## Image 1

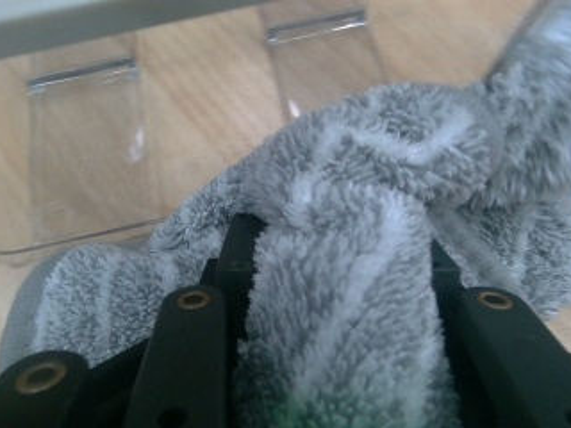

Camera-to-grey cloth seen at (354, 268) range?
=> 0.072 meters
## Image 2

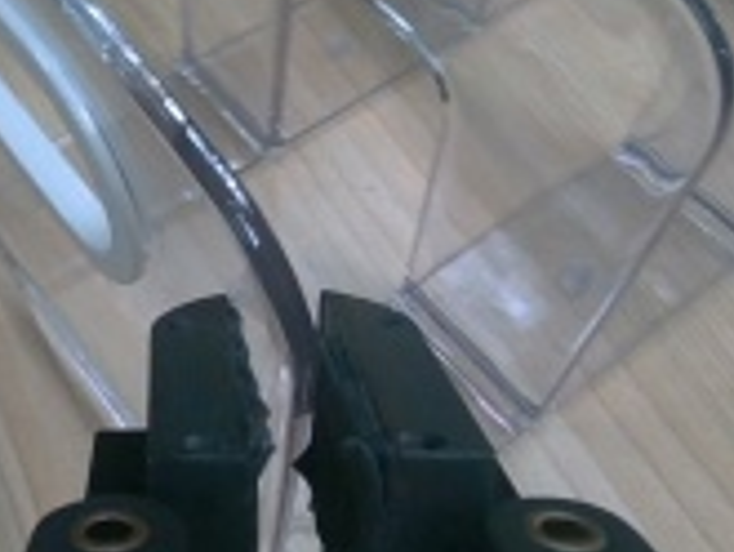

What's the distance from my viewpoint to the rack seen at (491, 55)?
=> 0.300 meters
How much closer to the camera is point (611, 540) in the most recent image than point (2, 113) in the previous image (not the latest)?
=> 0.085 meters
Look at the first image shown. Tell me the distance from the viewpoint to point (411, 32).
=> 0.161 meters
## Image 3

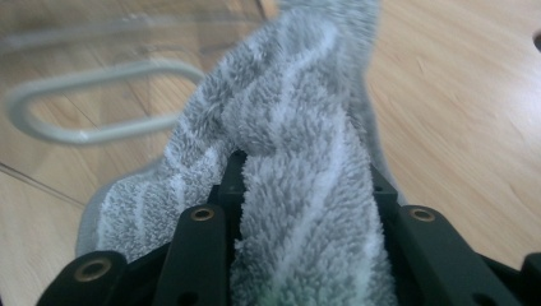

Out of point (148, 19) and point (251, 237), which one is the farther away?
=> Point (148, 19)
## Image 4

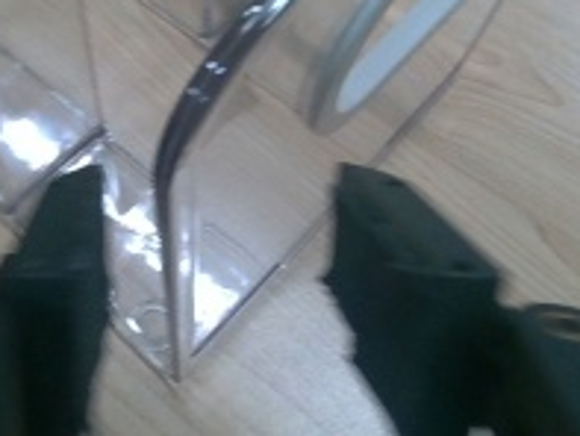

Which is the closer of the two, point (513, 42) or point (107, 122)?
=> Point (107, 122)
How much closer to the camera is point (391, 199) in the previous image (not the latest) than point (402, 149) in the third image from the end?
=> 0.203 meters
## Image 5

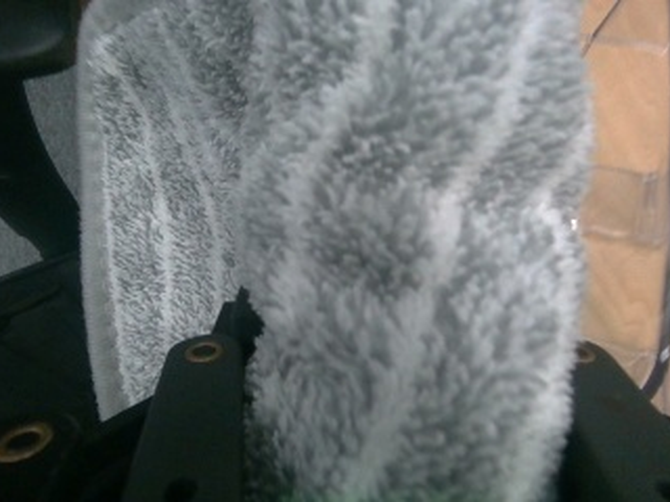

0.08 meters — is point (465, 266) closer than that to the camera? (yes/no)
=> Yes
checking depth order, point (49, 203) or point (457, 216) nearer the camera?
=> Point (457, 216)
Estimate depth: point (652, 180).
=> 0.255 meters
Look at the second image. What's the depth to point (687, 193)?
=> 0.280 meters
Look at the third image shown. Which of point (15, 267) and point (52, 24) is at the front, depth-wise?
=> Point (15, 267)
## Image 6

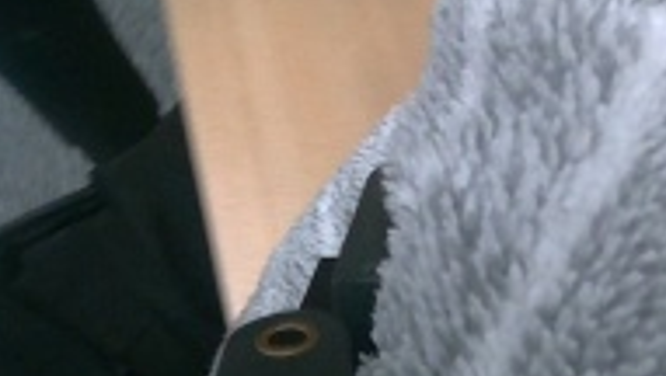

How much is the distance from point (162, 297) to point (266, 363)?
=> 0.255 meters
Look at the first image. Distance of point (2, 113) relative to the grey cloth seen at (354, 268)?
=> 0.167 meters
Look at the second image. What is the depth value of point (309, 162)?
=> 0.273 meters
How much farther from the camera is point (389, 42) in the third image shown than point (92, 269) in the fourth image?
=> 0.215 meters
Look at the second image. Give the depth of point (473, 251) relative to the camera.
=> 0.264 meters
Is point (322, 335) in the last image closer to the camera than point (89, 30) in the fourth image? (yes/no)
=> Yes
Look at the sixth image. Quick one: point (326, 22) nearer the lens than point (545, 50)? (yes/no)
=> No
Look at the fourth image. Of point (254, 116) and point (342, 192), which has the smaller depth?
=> Point (342, 192)
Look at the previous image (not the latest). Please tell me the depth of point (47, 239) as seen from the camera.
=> 0.433 meters
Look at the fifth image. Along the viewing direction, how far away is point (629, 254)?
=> 0.241 meters
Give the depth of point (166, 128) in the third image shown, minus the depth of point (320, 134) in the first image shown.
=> 0.163 meters
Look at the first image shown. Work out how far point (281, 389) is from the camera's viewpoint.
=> 0.066 meters
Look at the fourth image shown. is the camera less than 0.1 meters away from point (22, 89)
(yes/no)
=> No
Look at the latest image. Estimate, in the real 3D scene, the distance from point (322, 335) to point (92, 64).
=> 0.381 meters
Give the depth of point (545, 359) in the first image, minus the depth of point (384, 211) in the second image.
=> -0.211 meters
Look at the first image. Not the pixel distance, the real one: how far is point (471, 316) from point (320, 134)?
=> 0.048 meters
